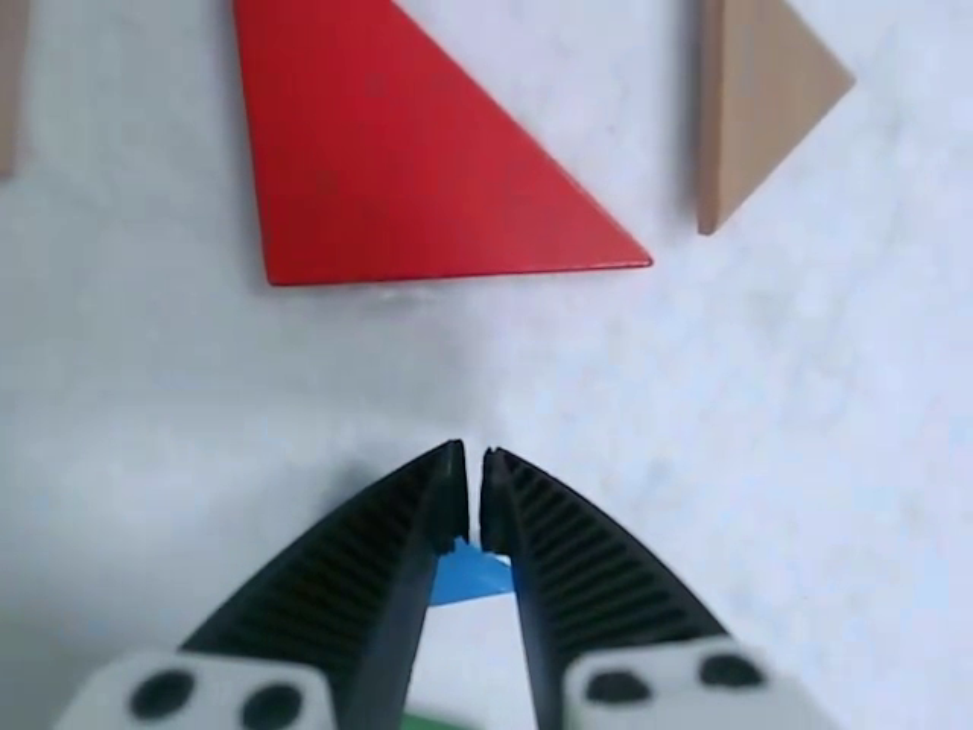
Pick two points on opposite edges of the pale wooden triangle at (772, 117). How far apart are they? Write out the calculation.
Real span ≈ 2.0 cm
Opposite edges: (698, 116), (821, 119)
Apparent span = sqrt((821 - 698)^2 + (119 - 116)^2) = 123 px
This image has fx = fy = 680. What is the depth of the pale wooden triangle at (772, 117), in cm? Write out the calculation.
Distance = focal length * real span / apparent span = 680 * 2.0 / 123 = 11.1 cm
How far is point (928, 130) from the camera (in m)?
0.12
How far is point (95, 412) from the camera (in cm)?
12.8
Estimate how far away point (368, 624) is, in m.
0.09
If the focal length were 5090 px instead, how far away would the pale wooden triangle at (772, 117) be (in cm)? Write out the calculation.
Distance = focal length * real span / apparent span = 5090 * 2.0 / 123 = 82.8 cm
